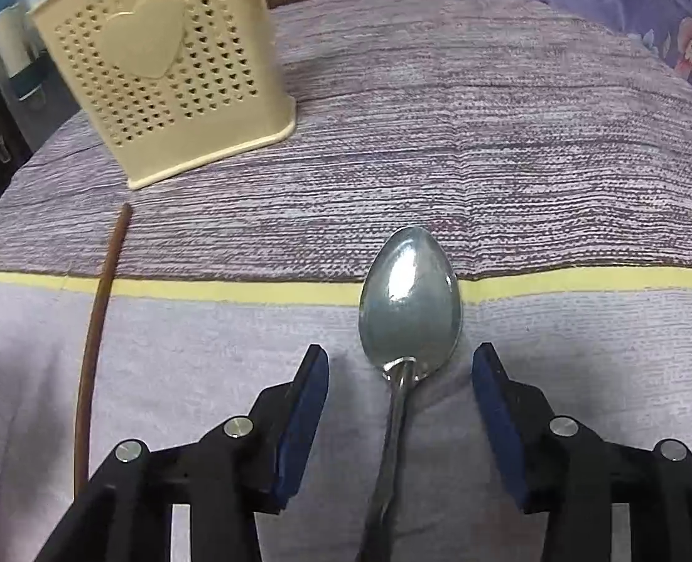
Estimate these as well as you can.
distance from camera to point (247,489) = 2.7 inches.
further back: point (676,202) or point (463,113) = Point (463,113).
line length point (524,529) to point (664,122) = 9.9 inches.
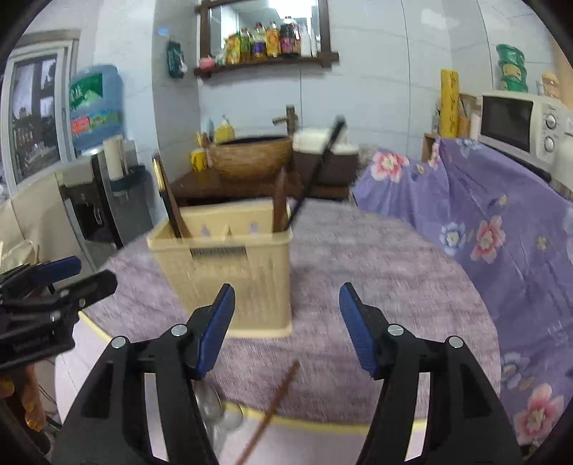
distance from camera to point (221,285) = 8.3 inches.
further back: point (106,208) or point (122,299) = Point (106,208).
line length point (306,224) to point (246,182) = 16.5 inches.
